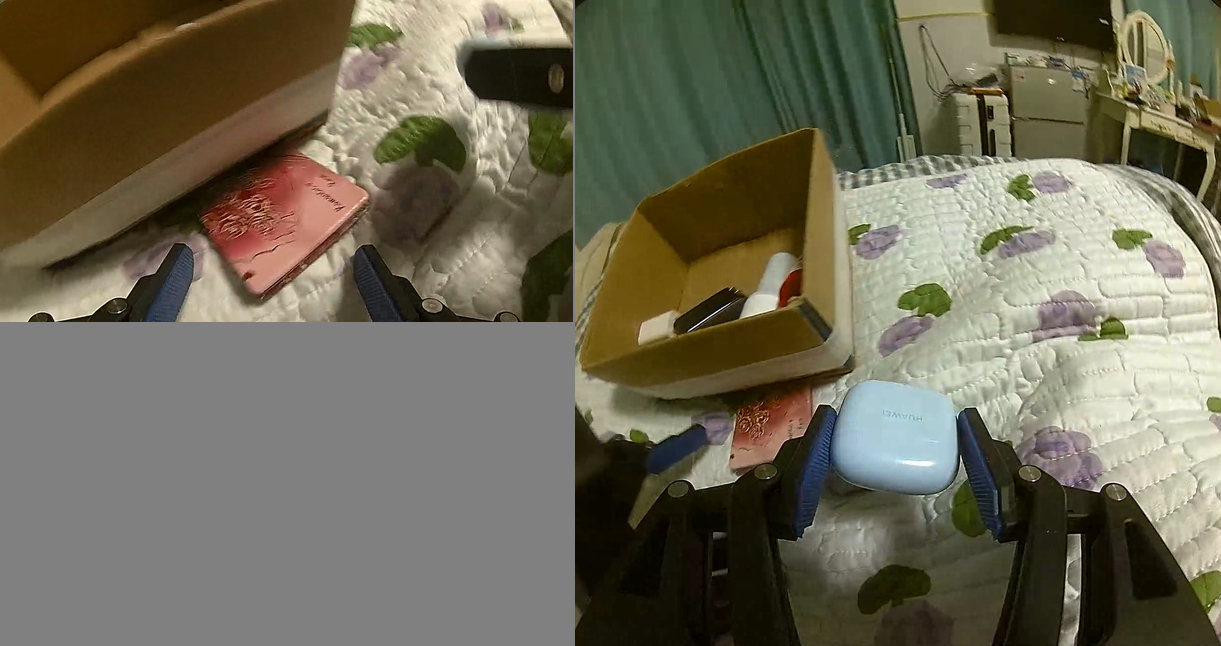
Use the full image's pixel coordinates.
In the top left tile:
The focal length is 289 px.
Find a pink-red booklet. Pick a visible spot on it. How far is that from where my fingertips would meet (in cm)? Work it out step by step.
Where the fingertips would meet: pixel (271, 248), depth ~ 13.1 cm
Pink-red booklet: pixel (282, 224), depth ~ 12.5 cm
Ahead = object depth - fingertip depth = 12.5 - 13.1 = -0.6 cm
Right of the fingertips ~ 0.5 cm
Down from the fingertips ~ -1.3 cm
Total distance = sqrt(ahead**2 + right**2 + down**2) = sqrt((-0.6)**2 + 0.5**2 + (-1.3)**2) = 1.5 cm
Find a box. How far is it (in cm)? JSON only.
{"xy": [132, 116], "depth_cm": 8.4}
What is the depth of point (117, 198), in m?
0.109
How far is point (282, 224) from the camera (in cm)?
12.5
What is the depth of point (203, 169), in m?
0.129
